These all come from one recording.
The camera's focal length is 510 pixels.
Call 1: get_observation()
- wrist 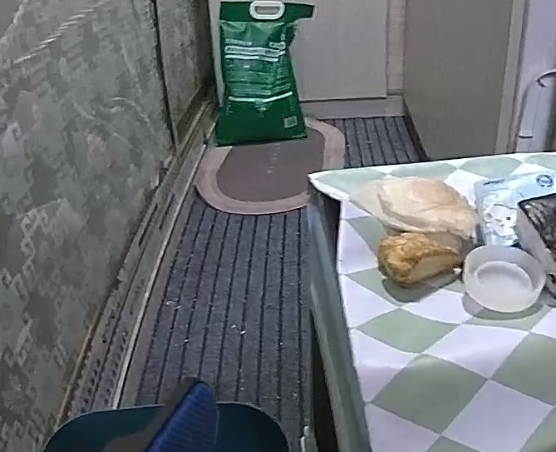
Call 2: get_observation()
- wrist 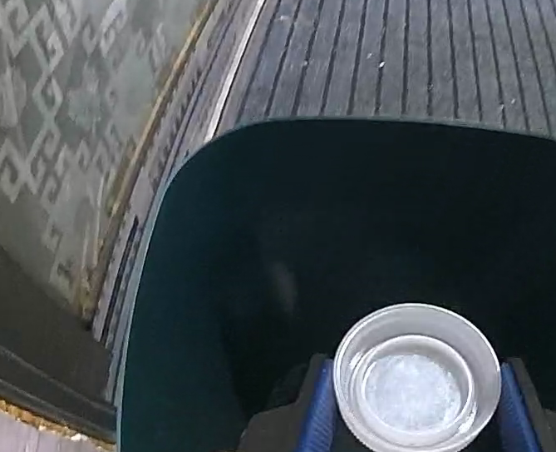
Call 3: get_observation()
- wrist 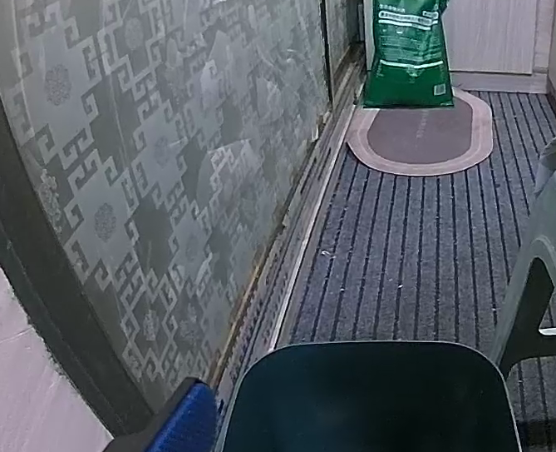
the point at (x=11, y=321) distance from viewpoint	9.8 inches.
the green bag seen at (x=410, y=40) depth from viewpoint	53.6 inches.
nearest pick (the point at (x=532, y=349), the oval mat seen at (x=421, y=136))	The point at (x=532, y=349).
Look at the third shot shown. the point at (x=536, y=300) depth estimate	17.5 inches.
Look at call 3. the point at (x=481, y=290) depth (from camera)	32.4 inches.
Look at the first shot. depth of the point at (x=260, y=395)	29.6 inches.
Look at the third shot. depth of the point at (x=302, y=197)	37.6 inches.
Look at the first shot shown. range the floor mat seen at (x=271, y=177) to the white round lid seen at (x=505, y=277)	42.9 inches.
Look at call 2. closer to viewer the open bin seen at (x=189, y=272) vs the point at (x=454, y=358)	The point at (x=454, y=358).
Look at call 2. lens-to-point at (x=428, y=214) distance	10.7 inches.
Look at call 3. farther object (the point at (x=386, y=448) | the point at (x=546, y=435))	The point at (x=546, y=435).
